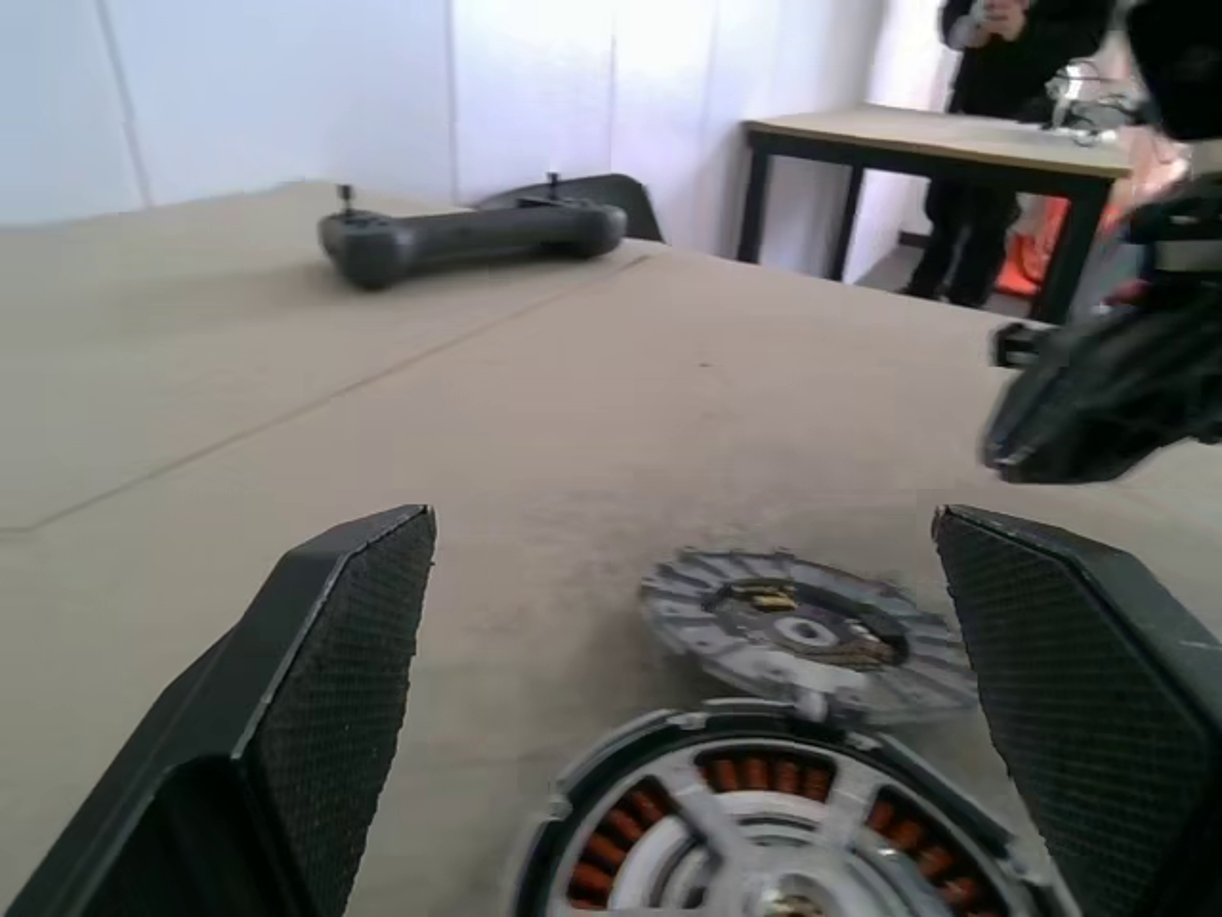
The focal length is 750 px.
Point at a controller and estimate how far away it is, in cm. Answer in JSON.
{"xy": [375, 249], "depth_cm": 42.9}
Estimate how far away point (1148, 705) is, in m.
0.06
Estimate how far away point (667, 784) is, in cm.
14.0
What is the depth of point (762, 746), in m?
0.15
